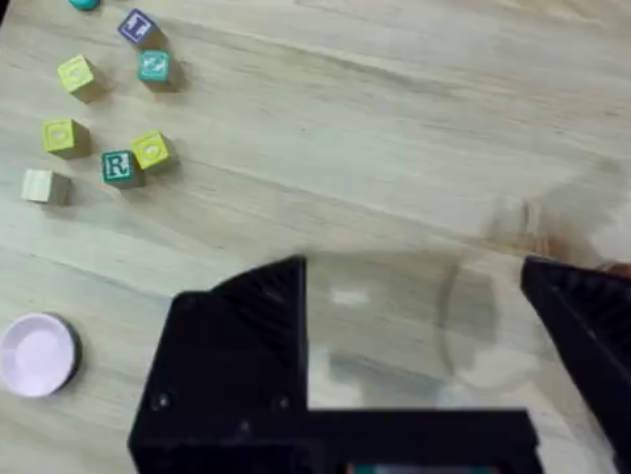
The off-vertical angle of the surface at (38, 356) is 89°.
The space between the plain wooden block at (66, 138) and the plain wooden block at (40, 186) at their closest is 1.8 cm.
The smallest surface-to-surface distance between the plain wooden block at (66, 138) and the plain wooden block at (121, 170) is 3.5 cm.
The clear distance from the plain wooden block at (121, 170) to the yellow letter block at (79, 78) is 7.5 cm.
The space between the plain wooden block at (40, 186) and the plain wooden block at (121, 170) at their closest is 5.1 cm.
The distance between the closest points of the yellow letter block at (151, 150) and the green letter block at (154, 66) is 4.9 cm.
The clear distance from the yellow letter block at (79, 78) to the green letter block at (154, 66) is 4.5 cm.
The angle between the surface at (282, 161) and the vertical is 90°.
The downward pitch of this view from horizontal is 82°.
